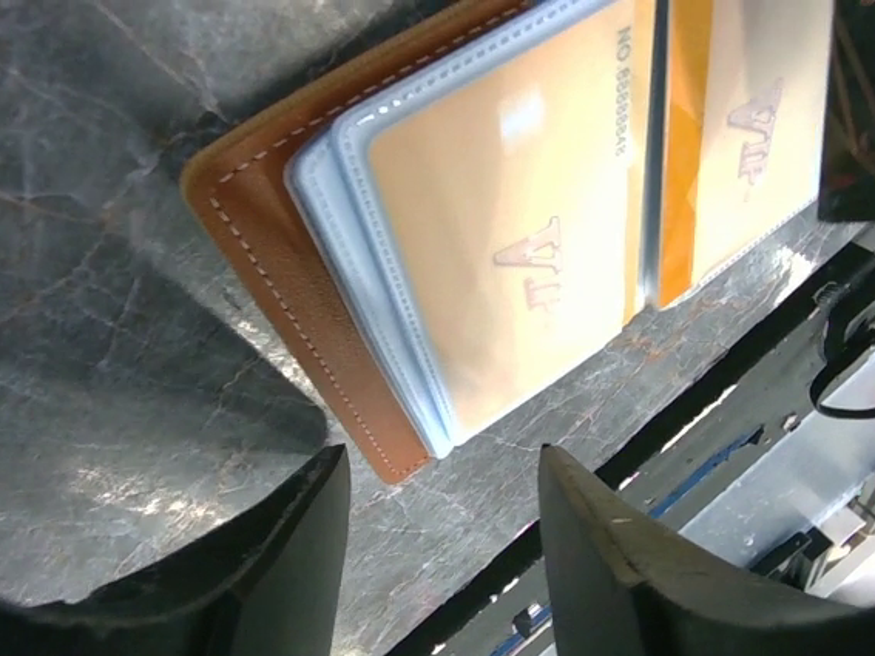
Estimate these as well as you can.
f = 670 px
sideways offset the card holder at <235, 176> vs gripper
Round it. Tell me briefly.
0.03 m to the left, more or less.
